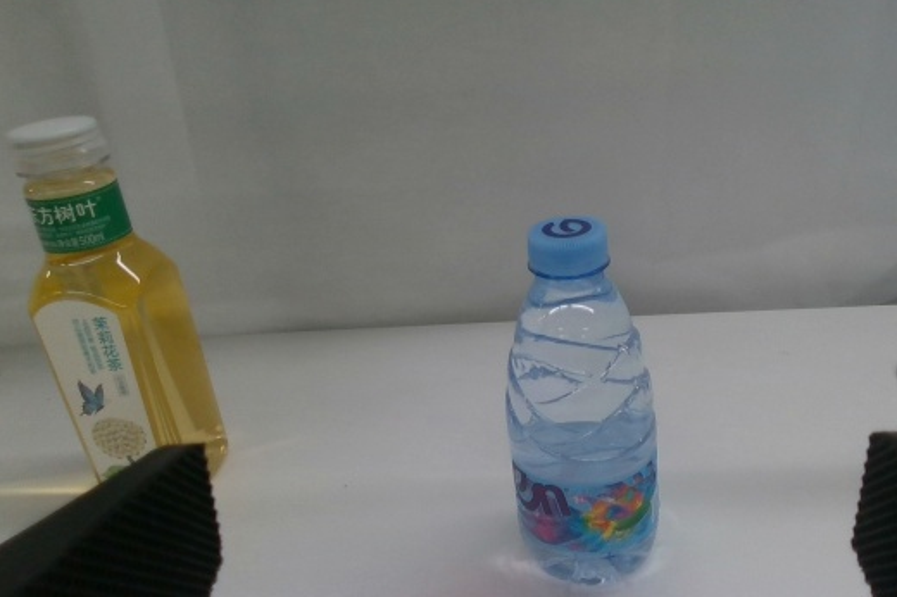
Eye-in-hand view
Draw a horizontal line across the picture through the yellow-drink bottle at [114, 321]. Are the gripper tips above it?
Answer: no
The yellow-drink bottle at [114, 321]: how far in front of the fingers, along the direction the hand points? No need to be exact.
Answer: approx. 25 centimetres
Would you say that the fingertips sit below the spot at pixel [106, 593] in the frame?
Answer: no
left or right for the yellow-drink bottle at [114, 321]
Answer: left
